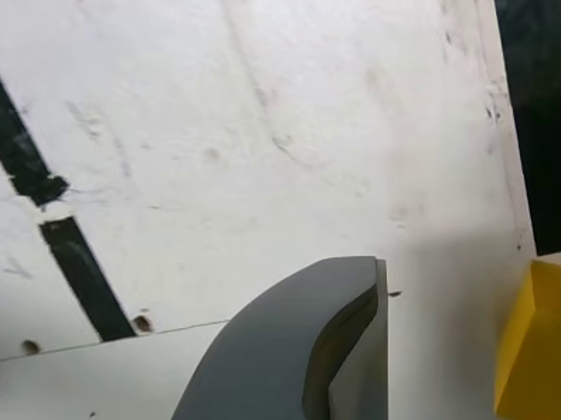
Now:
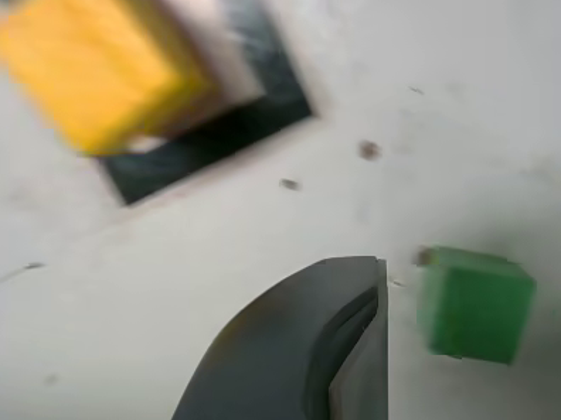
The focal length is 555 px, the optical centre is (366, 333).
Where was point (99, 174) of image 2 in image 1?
[522, 180]
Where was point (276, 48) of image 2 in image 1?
out of view
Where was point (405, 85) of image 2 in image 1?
out of view
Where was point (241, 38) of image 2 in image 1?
out of view
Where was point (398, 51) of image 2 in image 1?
out of view
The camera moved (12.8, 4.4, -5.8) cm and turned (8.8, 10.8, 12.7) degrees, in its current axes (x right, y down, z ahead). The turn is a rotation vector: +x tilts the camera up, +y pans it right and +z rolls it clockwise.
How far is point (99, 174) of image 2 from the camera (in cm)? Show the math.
Same point in image 1: (522, 180)
Lens distortion: small
Without the rotation = (522, 180) rotated by (-8.8, -10.8, -12.7) degrees = (385, 254)
Shift in x = 385 − 99 = 286 px
Pixels from centre = 385 − 366 = 19 px
Depth = (focal length × move right − pixels from centre × move ahead) / shift = (555 × 12.8 − 19 × (-5.8)) / 286 = (7104 − (-110.2)) / 286 = 7214.2 / 286 = 25.2 cm
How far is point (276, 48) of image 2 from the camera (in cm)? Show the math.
Same point in image 1: out of view, so can't triangulate
Depth by eye ≈ 23.7 cm
